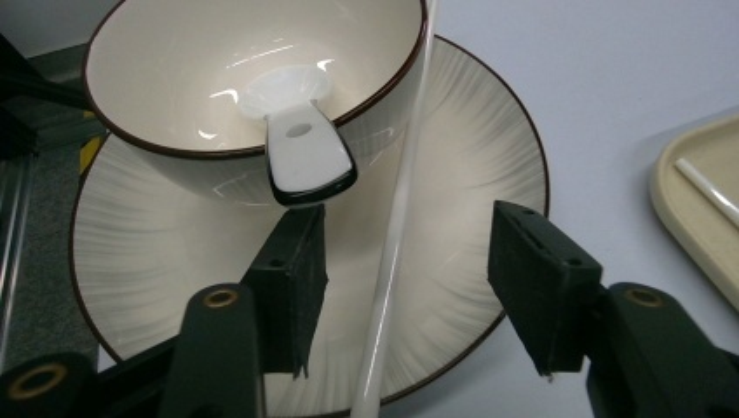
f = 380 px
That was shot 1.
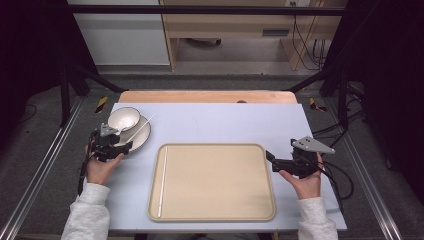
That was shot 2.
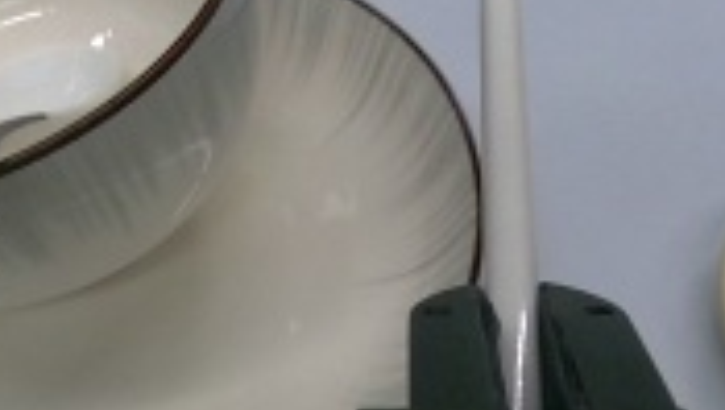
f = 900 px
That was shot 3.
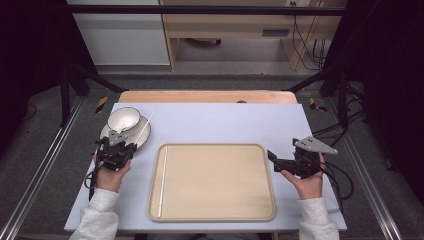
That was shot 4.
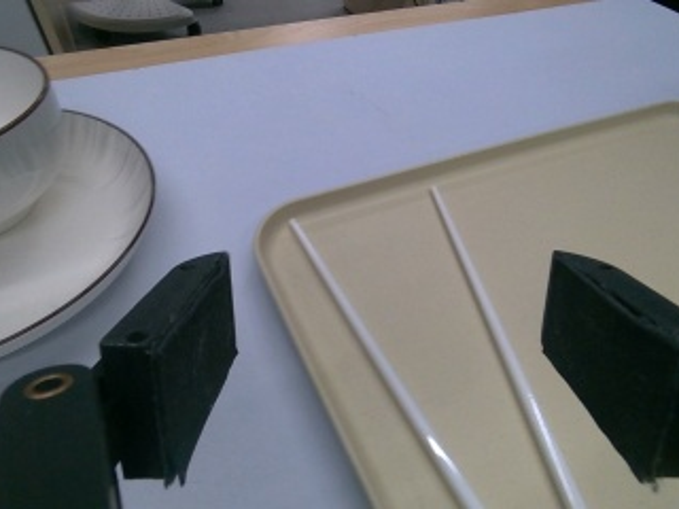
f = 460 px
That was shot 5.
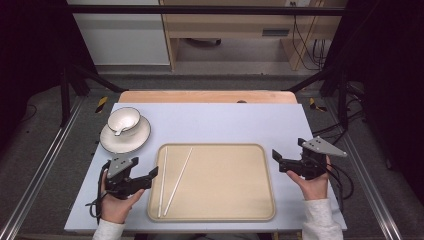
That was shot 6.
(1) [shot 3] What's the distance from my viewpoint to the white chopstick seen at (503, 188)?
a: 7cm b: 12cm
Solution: b
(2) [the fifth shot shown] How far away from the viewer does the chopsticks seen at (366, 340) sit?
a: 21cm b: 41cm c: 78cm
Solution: a
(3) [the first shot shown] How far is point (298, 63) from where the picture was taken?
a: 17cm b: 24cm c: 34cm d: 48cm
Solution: a
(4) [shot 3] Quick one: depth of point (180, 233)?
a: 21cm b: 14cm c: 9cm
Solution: a
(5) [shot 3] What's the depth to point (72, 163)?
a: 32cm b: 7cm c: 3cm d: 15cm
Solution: d
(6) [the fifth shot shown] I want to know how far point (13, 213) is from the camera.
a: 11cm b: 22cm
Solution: b
